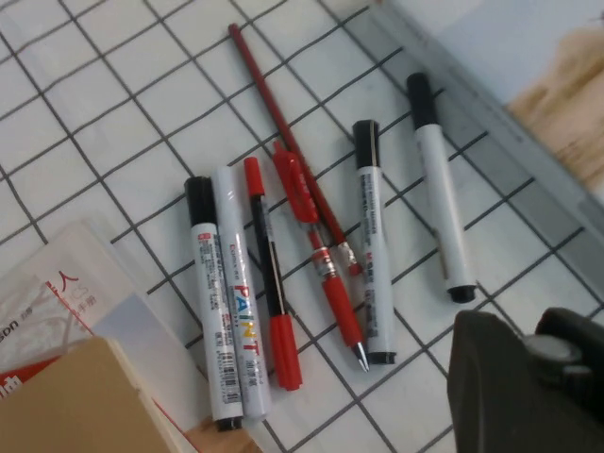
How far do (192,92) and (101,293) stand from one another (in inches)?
5.63

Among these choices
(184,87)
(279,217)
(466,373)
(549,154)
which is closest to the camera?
(466,373)

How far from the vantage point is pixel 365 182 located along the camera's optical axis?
0.336m

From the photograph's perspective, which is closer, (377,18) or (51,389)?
(51,389)

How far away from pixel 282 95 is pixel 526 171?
6.26 inches

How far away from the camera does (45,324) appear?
1.006ft

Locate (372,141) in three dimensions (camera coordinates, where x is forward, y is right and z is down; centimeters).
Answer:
(34.5, 4.6, -5.6)

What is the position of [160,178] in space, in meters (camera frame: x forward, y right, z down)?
(0.360, -0.085, -0.035)

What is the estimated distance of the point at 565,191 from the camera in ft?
1.064

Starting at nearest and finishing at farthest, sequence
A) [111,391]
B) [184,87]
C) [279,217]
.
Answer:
[111,391], [279,217], [184,87]

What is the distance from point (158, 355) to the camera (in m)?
0.321

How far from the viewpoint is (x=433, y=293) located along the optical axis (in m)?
0.328

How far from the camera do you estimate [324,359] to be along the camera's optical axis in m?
0.320

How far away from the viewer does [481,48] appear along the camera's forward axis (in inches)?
13.24

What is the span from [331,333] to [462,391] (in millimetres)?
237

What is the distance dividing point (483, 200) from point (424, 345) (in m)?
0.095

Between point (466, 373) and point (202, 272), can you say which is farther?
point (202, 272)

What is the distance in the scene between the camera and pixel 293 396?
1.033 ft

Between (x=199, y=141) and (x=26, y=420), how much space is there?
187mm

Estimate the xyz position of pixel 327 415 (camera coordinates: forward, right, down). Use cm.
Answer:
(31.1, 1.7, 9.8)

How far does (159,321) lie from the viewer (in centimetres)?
32.8

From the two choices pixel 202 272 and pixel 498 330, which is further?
pixel 202 272

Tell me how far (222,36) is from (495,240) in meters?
0.224
